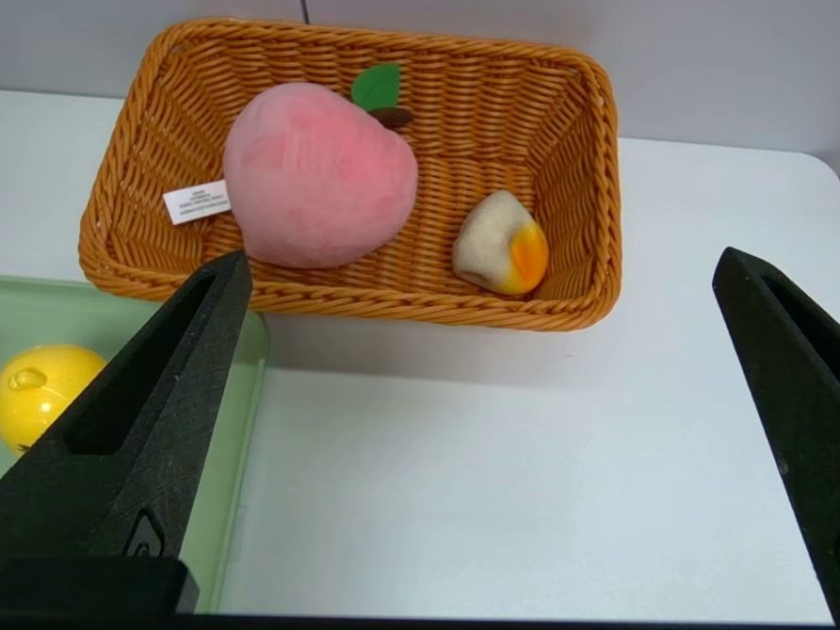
In the real world, how wide is the soft plush peach at 320,167 (centimetres)? Answer in a sentence.
The soft plush peach at 320,167 has a width of 11.6 cm.

Depth estimate for the soft plush peach at 320,167, please. (Unit: centimetres) Answer in a sentence.
The camera is separated from the soft plush peach at 320,167 by 34.3 cm.

